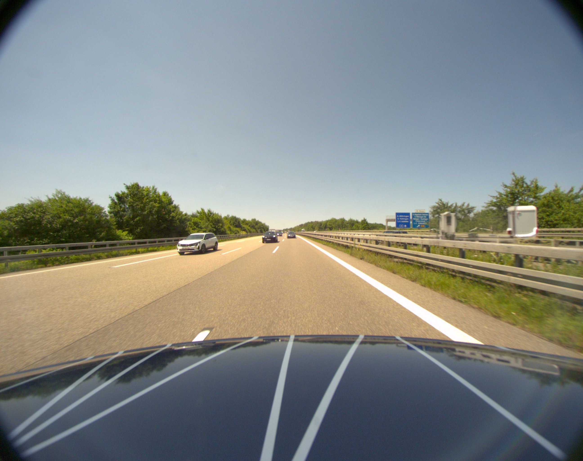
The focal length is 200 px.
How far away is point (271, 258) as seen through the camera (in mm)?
12259

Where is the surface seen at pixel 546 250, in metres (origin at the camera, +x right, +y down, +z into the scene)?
(6.75, 0.47, 5.44)

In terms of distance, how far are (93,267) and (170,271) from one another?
587 centimetres

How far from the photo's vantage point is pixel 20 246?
1242 centimetres

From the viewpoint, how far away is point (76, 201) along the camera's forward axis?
1547cm

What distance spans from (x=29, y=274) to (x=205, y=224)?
32507 millimetres

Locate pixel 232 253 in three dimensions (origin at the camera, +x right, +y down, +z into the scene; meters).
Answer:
(-4.79, 1.65, 16.39)

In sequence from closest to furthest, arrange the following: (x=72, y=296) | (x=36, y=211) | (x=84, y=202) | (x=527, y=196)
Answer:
1. (x=72, y=296)
2. (x=36, y=211)
3. (x=84, y=202)
4. (x=527, y=196)

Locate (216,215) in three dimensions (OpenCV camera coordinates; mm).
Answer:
(-17744, -3866, 47378)

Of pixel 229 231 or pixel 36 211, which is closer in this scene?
pixel 36 211

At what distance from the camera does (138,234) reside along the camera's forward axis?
73.2ft

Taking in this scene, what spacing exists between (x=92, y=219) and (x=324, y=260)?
18.1m

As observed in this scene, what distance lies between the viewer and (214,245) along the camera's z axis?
713 inches

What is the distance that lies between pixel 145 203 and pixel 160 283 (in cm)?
2137

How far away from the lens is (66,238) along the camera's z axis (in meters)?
14.2

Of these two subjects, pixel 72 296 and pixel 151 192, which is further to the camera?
pixel 151 192

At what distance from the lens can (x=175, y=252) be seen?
61.5 feet

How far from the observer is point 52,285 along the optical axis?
7.30 meters

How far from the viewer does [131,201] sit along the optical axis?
21765 millimetres

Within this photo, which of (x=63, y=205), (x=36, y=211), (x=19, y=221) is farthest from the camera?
(x=63, y=205)

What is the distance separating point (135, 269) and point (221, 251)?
7784 mm

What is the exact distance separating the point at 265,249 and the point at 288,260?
745cm

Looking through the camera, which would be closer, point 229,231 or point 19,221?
point 19,221
